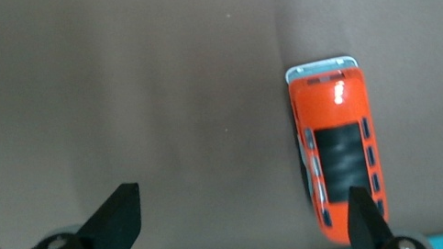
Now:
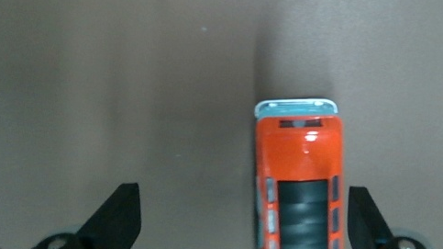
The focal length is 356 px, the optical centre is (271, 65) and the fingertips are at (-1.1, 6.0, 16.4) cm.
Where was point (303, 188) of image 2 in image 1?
[338, 132]
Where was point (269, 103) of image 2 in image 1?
[296, 69]
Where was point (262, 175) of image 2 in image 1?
[301, 129]
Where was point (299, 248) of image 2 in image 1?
[343, 183]
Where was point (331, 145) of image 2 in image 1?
[356, 92]
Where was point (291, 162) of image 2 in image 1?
[323, 112]
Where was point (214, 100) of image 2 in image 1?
[248, 75]
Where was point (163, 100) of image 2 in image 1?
[203, 83]
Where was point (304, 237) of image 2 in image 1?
[346, 173]
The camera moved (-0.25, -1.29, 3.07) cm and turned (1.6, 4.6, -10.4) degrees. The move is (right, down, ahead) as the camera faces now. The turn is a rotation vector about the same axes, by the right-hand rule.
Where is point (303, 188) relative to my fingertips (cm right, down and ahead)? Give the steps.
Match in image 1: (338, 132)
Lens distortion: small
Without the rotation = (338, 132) rotated by (-1.6, -4.6, 10.4) degrees = (295, 150)
Parallax in y = 150 - 188 = -38 px
Pixels from centre = 150 - 65 = 85 px
Depth = (focal length * move down - pixels from centre * move ahead) / parallax = (356 * (-1.29) - 85 * 3.07) / (-38) = (-459.24 - 260.95) / (-38) = -720.19 / (-38) = 19.0 cm
Right of the camera = (x - centre x) * depth / focal length = (303 - 271) * 19.0 / 356 = 1.7 cm
Down from the camera = (y - centre y) * depth / focal length = (188 - 65) * 19.0 / 356 = 6.6 cm
From the fingertips = (right, down, depth) - fingertips = (1.7, 6.6, 19.0) - (-1.1, 6.0, 16.4) = (2.8, 0.6, 2.6) cm
Between the fingers? no
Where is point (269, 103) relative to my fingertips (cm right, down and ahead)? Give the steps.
Match in image 1: (296, 69)
Lens distortion: small
Without the rotation = (296, 69) rotated by (-1.6, -4.6, 10.4) degrees = (266, 81)
Parallax in y = 81 - 103 = -22 px
Pixels from centre = 81 - 65 = 16 px
Depth = (focal length * move down - pixels from centre * move ahead) / parallax = (356 * (-1.29) - 16 * 3.07) / (-22) = (-459.24 - 49.12) / (-22) = -508.36 / (-22) = 23.1 cm
Right of the camera = (x - centre x) * depth / focal length = (269 - 271) * 23.1 / 356 = -0.1 cm
Down from the camera = (y - centre y) * depth / focal length = (103 - 65) * 23.1 / 356 = 2.5 cm
From the fingertips = (right, down, depth) - fingertips = (-0.1, 2.5, 23.1) - (-1.1, 6.0, 16.4) = (1.0, -3.5, 6.7) cm
Between the fingers? no
